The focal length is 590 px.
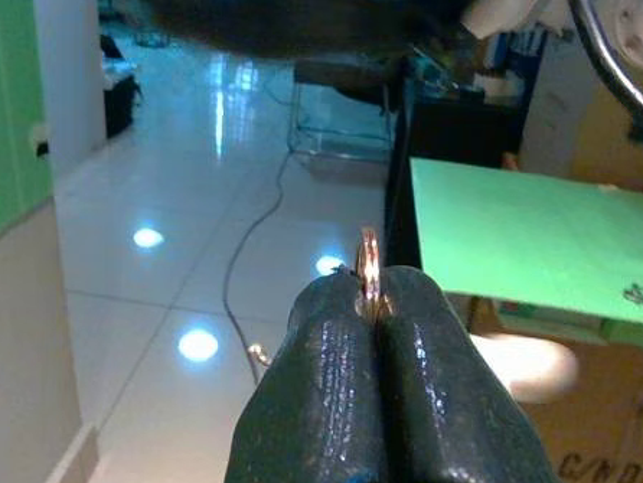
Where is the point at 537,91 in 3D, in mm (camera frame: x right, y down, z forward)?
(461, -319, 1266)

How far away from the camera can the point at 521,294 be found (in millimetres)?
675

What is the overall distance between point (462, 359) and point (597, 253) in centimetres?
81.8

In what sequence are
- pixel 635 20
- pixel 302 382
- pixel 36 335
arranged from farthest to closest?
pixel 36 335, pixel 635 20, pixel 302 382

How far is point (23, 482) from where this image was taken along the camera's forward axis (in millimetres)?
874

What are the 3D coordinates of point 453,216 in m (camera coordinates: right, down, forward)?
(0.189, -0.034, 0.847)

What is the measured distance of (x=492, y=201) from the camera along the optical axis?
911mm

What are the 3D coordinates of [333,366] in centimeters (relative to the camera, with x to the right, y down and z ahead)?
(0.1, 1.4, 6.6)

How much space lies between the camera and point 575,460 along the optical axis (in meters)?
0.860

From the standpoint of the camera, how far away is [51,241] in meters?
0.835

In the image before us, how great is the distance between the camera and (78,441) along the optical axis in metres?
0.999

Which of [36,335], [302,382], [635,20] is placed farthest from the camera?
[36,335]

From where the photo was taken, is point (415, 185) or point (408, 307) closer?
point (408, 307)

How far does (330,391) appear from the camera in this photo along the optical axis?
0.208 ft

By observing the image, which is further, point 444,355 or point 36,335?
point 36,335

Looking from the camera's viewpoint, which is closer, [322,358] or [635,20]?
[322,358]

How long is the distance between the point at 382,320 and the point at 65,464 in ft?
3.441

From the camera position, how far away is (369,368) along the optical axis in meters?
0.068

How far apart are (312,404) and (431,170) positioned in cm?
95.8

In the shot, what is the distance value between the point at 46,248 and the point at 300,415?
0.861m

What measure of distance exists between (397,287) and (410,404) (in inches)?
0.91

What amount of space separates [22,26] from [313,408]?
0.747m

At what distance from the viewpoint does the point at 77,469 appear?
99.2 cm
